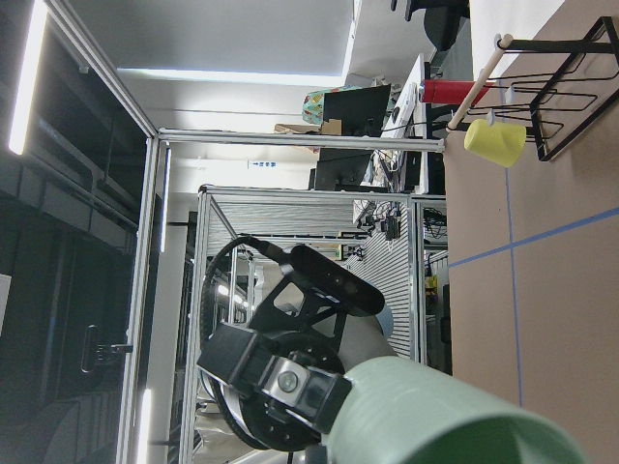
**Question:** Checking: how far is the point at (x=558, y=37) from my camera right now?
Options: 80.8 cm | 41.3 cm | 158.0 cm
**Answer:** 80.8 cm

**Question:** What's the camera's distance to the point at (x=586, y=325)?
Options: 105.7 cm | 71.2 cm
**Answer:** 71.2 cm

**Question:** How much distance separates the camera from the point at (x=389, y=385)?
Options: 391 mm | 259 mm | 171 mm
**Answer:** 171 mm

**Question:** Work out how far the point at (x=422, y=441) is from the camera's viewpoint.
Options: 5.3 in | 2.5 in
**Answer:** 5.3 in

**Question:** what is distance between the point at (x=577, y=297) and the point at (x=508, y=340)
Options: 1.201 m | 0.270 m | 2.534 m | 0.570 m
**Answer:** 0.270 m

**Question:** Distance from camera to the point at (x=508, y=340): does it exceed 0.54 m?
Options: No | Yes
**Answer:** Yes

